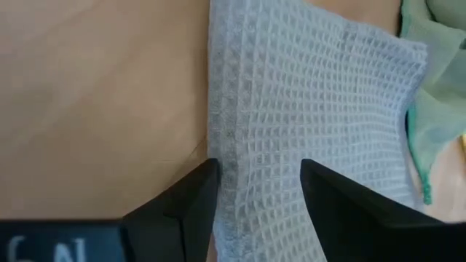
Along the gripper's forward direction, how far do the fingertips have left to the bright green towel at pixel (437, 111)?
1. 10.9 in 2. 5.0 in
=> 2
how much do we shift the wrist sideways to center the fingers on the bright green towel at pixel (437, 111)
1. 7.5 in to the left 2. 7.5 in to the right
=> 2
